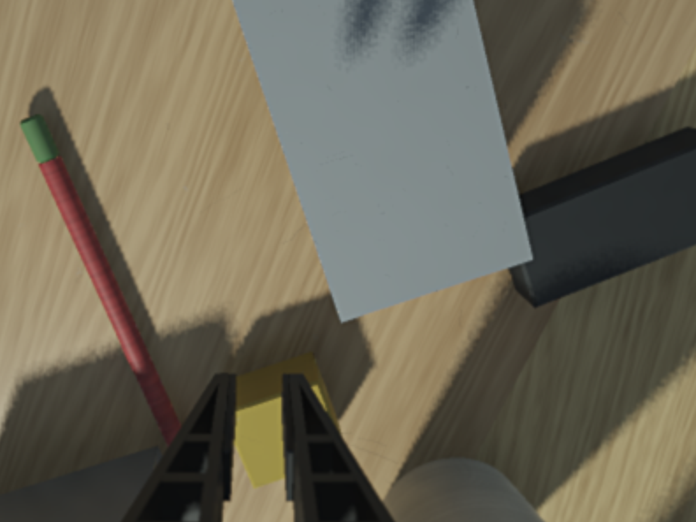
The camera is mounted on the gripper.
distance from the pen at (x=101, y=273) to the block at (x=266, y=415)?
1) 1.4 in 2) 2.8 in
-> 2
distance from the spot at pixel (x=573, y=415) to the spot at pixel (x=485, y=470)?
1) 10.4 in 2) 1.6 in 3) 5.5 in 4) 2.9 in
-> 2
distance from the spot at pixel (x=326, y=46) to the spot at pixel (x=359, y=113)? Measure in inches.
-> 0.7 in
distance from the spot at pixel (x=607, y=132) to the spot at pixel (x=572, y=387)?
1) 2.1 in 2) 3.8 in
-> 2
What distance is the spot at pixel (x=359, y=113) from the camera at?
1) 30.0 in 2) 10.4 in 3) 17.6 in 4) 6.1 in
-> 4
Which would the camera see as farther away: the spot at pixel (x=485, y=470) or the block at (x=266, y=415)?
1) the block at (x=266, y=415) 2) the spot at pixel (x=485, y=470)
-> 2
Need depth of the spot at pixel (x=573, y=415) from the camera.
1) 2.3 in 2) 10.2 in 3) 4.9 in
-> 2
